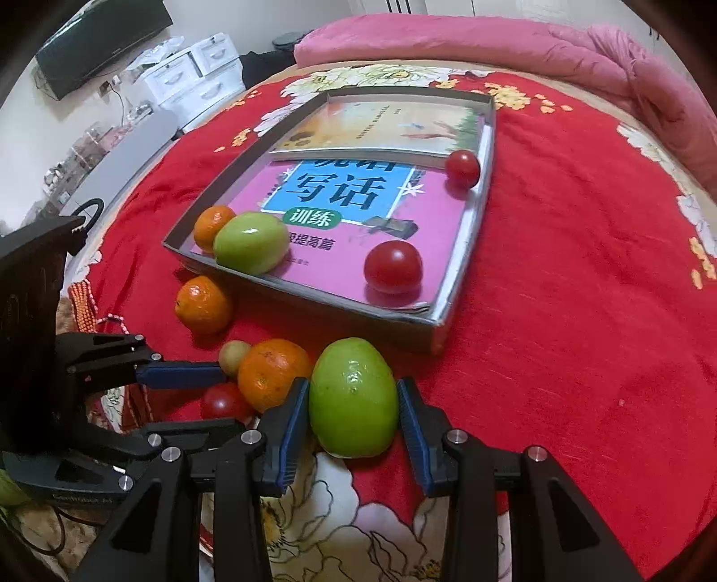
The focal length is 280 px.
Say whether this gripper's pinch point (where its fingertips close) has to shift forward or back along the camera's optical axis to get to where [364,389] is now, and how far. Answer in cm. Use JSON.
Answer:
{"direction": "back", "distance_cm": 2.5}

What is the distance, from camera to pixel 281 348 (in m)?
0.134

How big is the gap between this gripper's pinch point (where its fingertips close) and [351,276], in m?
0.067

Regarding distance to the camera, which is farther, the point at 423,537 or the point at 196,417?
the point at 196,417

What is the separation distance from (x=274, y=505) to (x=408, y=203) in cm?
20.7

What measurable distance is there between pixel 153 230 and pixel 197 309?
21.4cm

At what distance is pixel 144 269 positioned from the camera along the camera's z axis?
0.229 metres

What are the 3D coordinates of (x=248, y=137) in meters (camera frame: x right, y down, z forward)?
(-0.147, -0.241, 0.300)

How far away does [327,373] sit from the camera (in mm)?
111

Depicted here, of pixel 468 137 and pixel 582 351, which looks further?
pixel 468 137

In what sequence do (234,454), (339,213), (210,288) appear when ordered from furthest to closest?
(339,213) > (210,288) > (234,454)

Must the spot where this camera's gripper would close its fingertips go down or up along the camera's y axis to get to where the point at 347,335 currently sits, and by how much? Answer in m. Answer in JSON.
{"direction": "up", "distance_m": 0.025}

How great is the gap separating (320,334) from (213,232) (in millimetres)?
115

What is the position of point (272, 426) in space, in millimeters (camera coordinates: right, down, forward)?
(-28, 38, 84)

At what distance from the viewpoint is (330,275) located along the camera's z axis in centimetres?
16.5

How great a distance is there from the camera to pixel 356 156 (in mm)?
217

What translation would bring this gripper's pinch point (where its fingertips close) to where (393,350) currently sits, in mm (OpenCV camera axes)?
(18, -18, 8)

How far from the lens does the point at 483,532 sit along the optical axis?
4.1 centimetres

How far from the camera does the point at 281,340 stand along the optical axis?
14.1cm

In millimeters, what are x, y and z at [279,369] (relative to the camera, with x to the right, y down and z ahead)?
(-36, 27, 126)

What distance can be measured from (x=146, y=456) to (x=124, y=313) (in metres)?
0.218

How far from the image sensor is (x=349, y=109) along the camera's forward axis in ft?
0.893

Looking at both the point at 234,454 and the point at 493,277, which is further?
the point at 493,277

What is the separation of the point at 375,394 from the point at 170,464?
78 mm

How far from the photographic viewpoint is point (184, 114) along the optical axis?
0.887 meters

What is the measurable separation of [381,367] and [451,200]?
0.438 feet

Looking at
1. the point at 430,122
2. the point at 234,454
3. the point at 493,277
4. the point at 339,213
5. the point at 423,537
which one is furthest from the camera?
the point at 430,122
